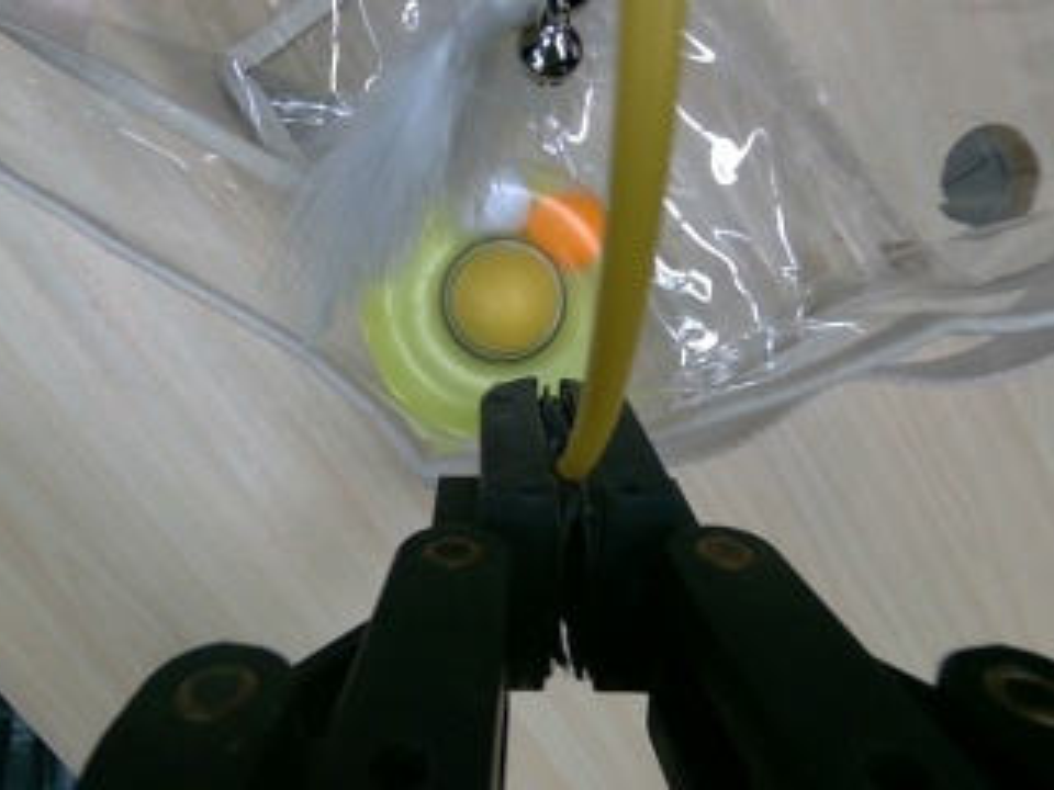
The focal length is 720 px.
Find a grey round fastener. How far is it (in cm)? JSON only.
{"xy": [986, 176], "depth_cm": 33.2}
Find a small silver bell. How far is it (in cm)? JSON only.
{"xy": [548, 47], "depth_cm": 28.4}
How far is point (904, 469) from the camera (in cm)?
35.2
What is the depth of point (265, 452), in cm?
32.1
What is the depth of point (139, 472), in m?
0.317
